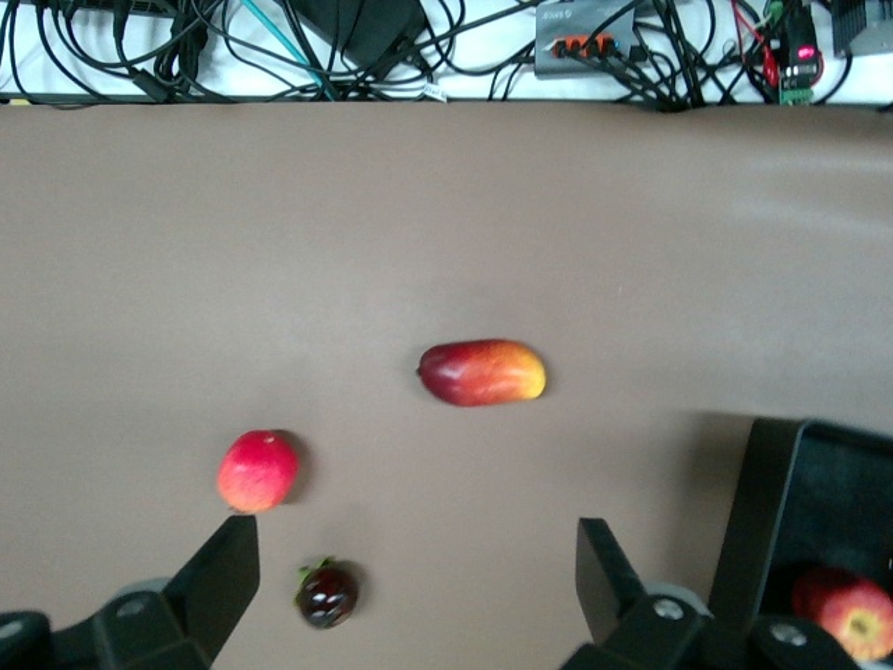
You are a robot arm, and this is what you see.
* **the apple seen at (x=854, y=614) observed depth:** 44.9 cm
